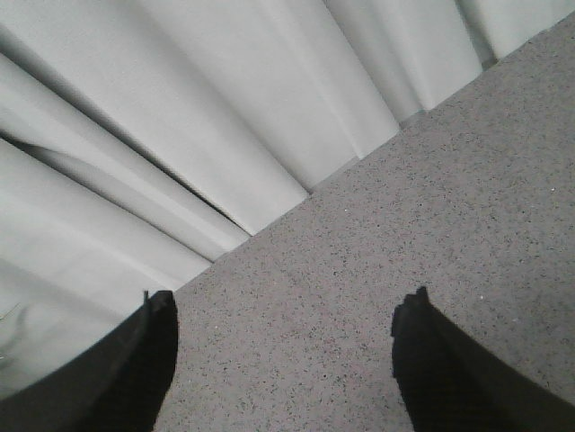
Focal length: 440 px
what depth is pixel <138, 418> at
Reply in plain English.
8.7 cm, roughly.
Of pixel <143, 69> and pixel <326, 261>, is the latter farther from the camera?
yes
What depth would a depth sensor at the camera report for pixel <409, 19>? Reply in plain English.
Close to 49.5 cm.
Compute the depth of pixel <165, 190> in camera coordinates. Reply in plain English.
Maybe 53.3 cm.
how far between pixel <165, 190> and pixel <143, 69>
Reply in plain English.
14.8 cm
